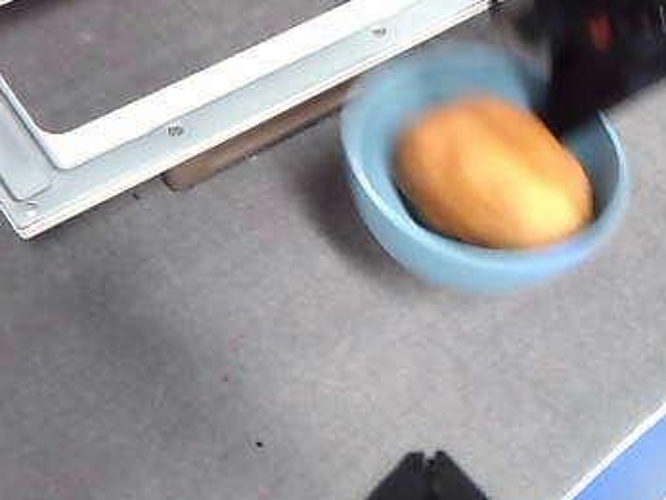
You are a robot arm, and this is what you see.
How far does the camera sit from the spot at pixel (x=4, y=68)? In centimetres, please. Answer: 49.9 cm
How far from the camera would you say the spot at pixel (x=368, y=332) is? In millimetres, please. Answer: 435 mm
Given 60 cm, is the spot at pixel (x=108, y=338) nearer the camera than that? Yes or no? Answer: yes
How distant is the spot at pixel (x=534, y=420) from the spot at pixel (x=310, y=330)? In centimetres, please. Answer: 12.0 cm
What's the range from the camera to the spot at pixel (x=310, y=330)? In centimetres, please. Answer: 43.4 cm
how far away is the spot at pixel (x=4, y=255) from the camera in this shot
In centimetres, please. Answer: 44.6 cm
